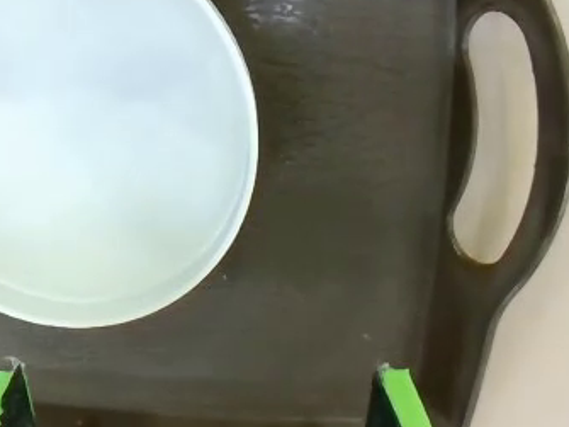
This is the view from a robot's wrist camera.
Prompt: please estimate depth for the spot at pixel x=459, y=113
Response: 21 cm

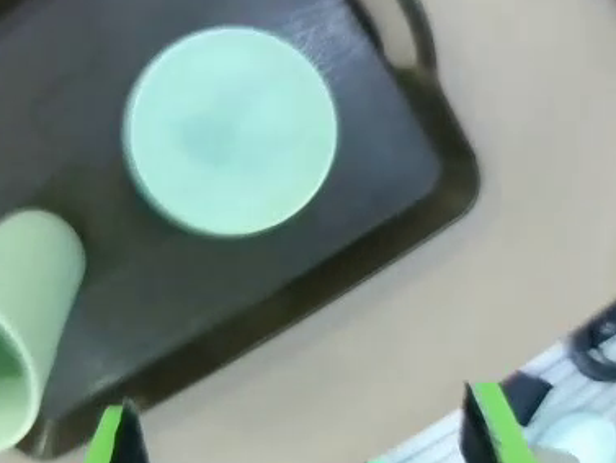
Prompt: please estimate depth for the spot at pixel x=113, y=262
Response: 38 cm

